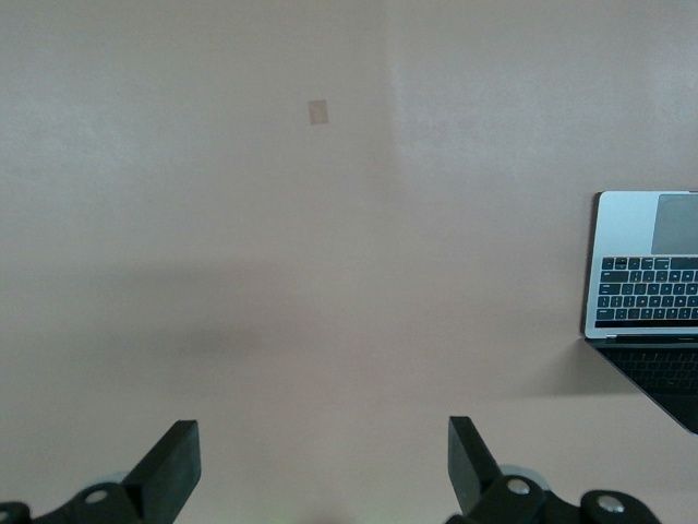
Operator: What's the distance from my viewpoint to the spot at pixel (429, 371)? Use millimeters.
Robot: about 615 millimeters
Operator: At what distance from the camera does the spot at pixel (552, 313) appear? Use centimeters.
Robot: about 60.5 centimeters
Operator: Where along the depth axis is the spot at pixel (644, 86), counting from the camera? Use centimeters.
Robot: about 55.1 centimeters
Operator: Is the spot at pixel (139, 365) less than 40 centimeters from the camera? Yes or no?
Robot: no
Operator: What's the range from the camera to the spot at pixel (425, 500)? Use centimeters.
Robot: about 65.4 centimeters
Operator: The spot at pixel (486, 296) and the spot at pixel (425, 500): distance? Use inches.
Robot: about 13.2 inches
